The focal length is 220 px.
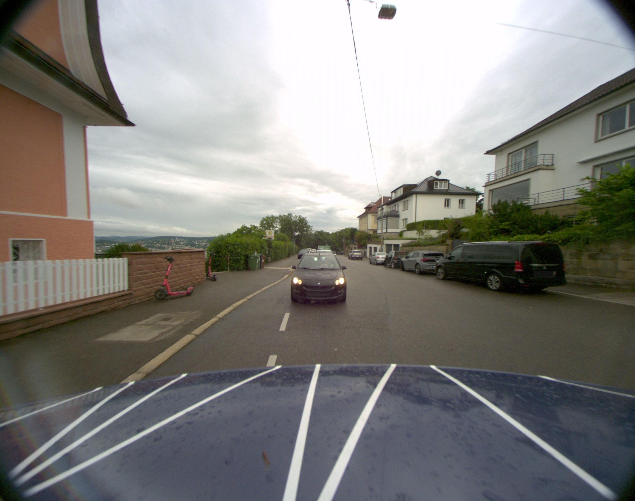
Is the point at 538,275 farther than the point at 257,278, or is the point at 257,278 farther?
the point at 257,278

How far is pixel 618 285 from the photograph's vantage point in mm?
8222

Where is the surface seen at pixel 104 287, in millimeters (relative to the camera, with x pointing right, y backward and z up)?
(-4827, -5016, -775)

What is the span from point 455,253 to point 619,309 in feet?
17.0

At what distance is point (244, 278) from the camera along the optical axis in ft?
38.5

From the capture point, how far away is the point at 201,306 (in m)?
6.30

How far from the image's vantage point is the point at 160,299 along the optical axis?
617 centimetres

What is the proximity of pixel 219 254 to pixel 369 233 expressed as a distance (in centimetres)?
4142

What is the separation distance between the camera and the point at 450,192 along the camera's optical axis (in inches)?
1443

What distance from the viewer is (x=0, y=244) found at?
467 centimetres

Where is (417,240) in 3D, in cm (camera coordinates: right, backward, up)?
(1259, -2830, 155)

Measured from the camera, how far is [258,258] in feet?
48.8

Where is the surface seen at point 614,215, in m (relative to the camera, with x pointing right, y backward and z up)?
(11.10, -8.37, 1.41)

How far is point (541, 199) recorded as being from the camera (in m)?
16.1

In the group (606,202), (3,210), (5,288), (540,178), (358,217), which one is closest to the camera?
(5,288)

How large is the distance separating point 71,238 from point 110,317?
2893mm

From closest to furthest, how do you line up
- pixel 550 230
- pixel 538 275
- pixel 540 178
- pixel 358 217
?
pixel 538 275
pixel 550 230
pixel 540 178
pixel 358 217

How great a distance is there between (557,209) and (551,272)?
30.4 feet

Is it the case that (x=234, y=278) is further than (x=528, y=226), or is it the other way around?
(x=528, y=226)

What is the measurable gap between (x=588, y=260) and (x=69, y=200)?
1813cm

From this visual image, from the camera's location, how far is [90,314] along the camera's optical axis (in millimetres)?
4609

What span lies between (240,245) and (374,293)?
888cm

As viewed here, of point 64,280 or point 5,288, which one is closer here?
point 5,288
